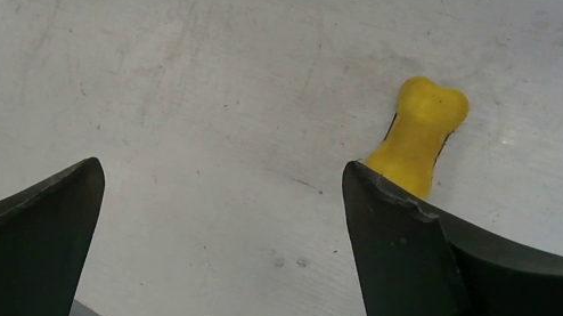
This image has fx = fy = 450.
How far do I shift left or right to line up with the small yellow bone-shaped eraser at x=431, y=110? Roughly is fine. Estimate: 5in right.
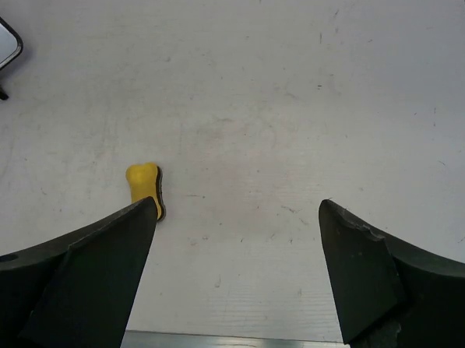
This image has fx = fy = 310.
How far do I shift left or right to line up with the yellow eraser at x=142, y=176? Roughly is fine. Estimate: 5in left.
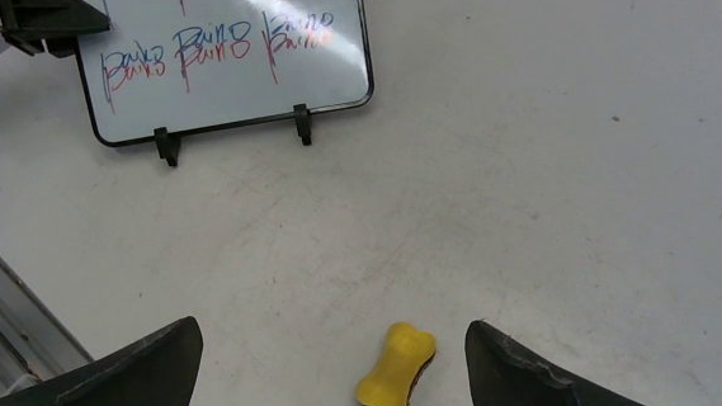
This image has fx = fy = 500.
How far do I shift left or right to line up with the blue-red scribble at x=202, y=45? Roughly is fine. Estimate: 6in left.
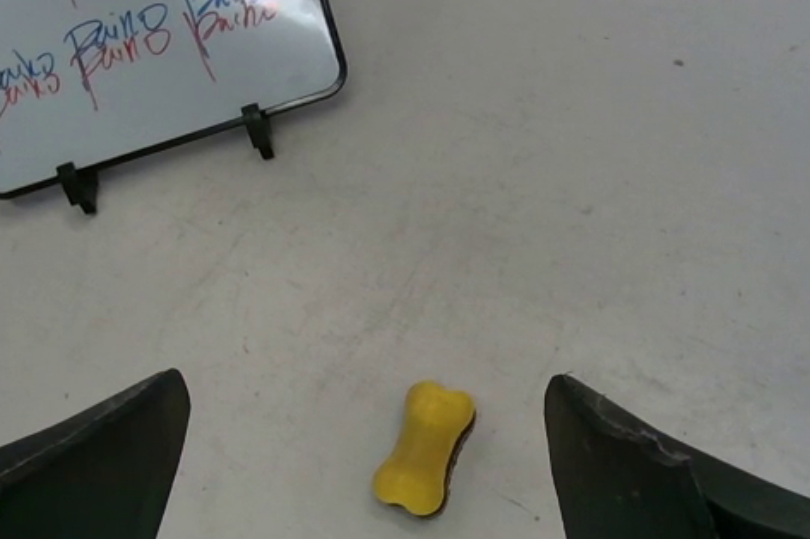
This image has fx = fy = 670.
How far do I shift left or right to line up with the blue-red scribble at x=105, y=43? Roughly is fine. Estimate: 8in left.
